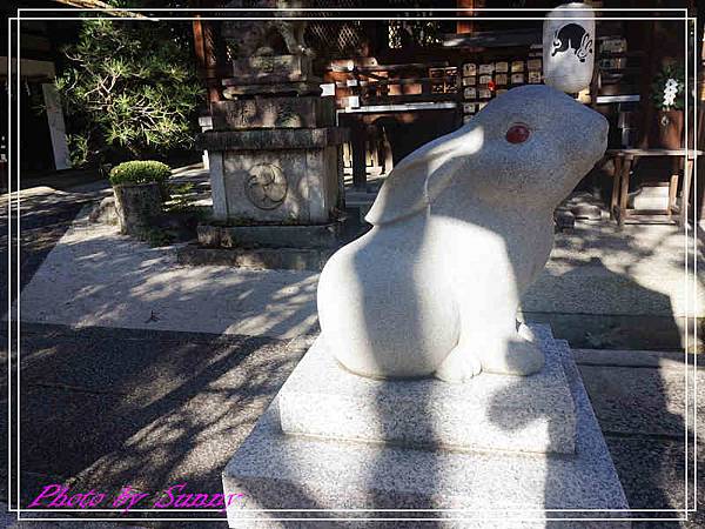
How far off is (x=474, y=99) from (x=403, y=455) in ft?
25.7

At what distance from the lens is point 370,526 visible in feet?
6.66

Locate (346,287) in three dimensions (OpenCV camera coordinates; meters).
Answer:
(-0.03, 0.09, 2.19)

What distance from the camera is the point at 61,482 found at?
2643 mm

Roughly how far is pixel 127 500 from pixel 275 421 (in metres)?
0.80

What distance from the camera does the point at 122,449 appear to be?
114 inches

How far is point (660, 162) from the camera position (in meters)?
8.66

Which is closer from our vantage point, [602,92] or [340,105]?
[602,92]

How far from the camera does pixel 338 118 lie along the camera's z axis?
36.5 feet

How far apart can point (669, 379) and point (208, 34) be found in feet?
33.9

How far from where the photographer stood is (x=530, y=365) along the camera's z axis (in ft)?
7.30

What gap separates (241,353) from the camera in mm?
4062

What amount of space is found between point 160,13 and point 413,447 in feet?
32.7

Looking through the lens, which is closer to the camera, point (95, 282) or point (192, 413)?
point (192, 413)

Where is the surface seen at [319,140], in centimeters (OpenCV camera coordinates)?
(-37, -137, 608)

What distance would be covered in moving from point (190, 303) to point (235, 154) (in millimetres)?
2034

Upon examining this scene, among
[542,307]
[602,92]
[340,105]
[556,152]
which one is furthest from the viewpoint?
[340,105]

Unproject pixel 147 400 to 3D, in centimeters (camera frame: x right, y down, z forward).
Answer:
(-126, 84, 339)

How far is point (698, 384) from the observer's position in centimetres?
332

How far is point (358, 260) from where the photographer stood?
220 cm

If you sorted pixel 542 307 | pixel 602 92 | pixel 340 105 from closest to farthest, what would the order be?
pixel 542 307
pixel 602 92
pixel 340 105

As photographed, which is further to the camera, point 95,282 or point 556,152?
point 95,282

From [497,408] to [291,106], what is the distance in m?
4.85
